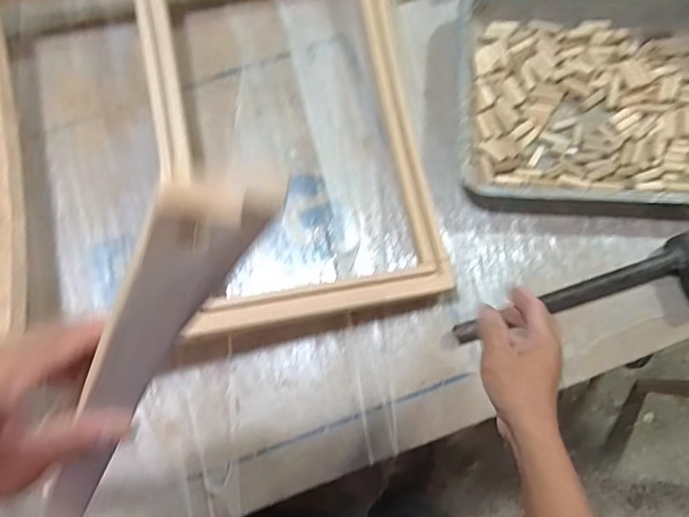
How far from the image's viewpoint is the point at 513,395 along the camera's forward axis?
0.443 metres

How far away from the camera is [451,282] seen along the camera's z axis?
607 mm

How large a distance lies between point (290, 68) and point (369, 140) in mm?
149

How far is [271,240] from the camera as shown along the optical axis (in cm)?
67.5

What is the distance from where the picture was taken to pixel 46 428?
30.4cm

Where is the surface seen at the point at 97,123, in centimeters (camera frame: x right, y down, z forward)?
(-32.3, -17.5, 73.8)

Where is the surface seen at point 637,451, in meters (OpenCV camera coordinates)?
(0.765, 0.501, 1.265)

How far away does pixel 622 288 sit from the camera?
61.5 cm

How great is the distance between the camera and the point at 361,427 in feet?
2.001

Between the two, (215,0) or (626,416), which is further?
(626,416)

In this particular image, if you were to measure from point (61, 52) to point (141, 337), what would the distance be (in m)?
0.652

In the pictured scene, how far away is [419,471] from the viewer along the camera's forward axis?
4.086 feet

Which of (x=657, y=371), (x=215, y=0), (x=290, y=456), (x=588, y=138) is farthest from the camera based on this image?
(x=657, y=371)

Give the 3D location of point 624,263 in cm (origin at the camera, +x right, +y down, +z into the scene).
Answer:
(35.0, 0.6, 62.5)

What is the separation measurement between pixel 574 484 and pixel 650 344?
30.6 cm

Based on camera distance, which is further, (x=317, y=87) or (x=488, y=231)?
(x=317, y=87)

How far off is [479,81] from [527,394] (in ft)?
1.428

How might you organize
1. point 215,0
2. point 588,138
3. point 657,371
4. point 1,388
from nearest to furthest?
1. point 1,388
2. point 588,138
3. point 215,0
4. point 657,371

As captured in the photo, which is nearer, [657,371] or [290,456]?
[290,456]

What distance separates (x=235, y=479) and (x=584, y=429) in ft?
3.441

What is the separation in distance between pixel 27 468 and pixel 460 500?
120.0cm

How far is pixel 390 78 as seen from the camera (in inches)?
26.90

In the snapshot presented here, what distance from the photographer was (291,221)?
679 mm
